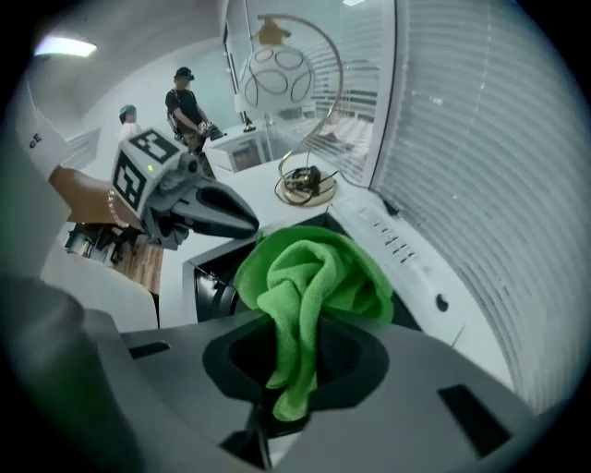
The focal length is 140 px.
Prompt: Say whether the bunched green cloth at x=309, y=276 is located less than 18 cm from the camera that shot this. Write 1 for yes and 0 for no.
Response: 1

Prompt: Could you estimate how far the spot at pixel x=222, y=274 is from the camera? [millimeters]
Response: 181

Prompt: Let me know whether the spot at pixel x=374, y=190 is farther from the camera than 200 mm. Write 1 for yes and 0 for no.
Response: 1

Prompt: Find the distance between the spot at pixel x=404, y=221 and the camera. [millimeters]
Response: 301

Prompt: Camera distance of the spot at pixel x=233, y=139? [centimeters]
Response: 111.9

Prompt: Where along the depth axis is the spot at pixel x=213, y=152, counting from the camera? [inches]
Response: 26.6

